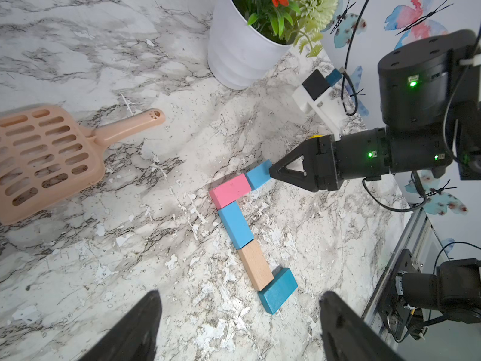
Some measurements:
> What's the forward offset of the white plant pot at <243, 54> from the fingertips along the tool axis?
About 0.281 metres
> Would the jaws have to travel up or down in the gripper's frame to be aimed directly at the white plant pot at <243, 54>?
Up
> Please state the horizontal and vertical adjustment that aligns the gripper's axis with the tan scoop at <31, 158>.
0.198 metres left, 0.022 metres up
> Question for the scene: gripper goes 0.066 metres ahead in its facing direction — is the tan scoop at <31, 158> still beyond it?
Yes
